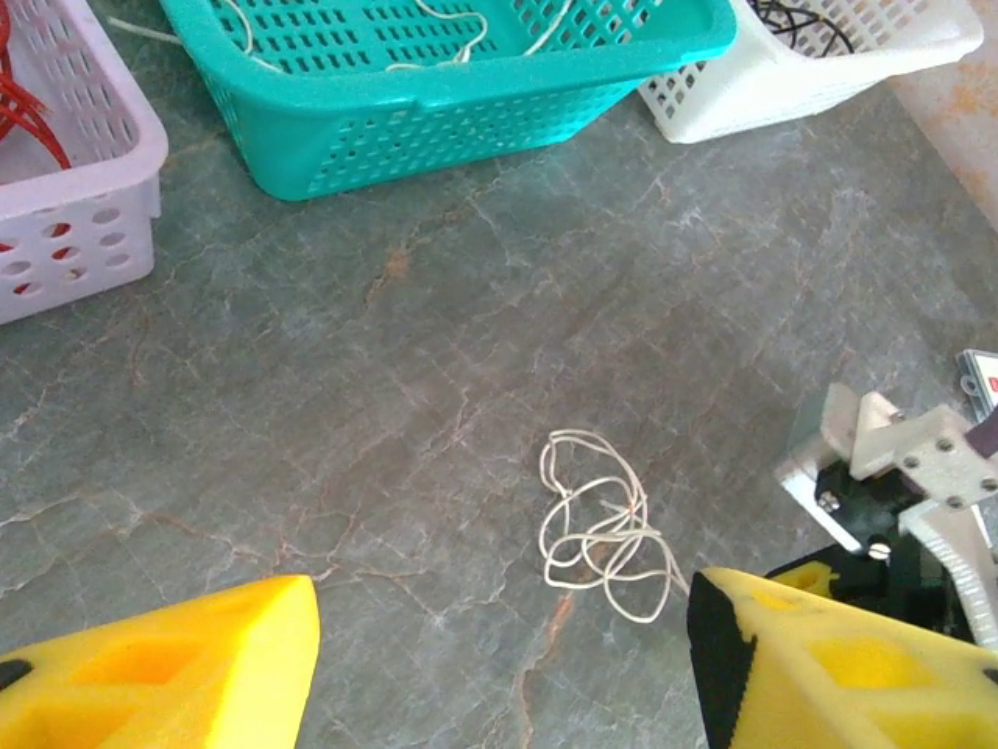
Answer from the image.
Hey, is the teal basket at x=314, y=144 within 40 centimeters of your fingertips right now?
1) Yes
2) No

1)

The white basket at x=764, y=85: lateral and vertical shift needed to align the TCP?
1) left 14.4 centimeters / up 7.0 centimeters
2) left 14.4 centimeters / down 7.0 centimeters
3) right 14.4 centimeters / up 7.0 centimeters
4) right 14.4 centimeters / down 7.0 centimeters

3)

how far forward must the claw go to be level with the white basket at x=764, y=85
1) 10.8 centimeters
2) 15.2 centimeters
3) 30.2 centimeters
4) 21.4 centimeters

3)

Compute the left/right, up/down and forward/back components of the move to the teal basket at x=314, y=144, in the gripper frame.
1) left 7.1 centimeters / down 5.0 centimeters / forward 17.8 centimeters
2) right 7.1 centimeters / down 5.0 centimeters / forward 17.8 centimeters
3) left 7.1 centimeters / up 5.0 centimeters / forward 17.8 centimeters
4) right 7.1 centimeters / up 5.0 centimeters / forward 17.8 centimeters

3)

